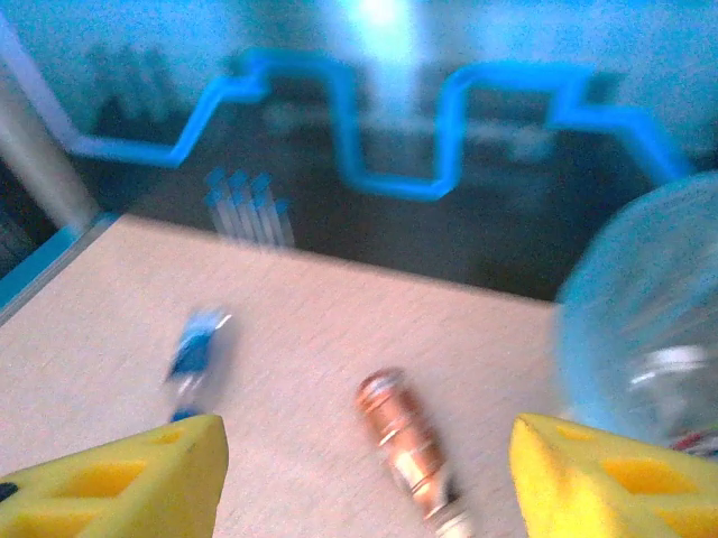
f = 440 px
camera to the surface at (231, 121) distance pls
I need it in cm.
54cm

What distance is there between the surface at (468, 218) and the surface at (231, 121) (cm)?
31cm

The surface at (361, 500) or the surface at (252, 119): which one is farther away from the camera?
the surface at (252, 119)

In this picture, how far from the camera is the surface at (19, 225) (cm)?
72cm

How far away from the viewer does the surface at (534, 376) sit (cm)?
50cm

Verify: the surface at (677, 319) has smaller depth from the camera than the surface at (468, 218).
yes

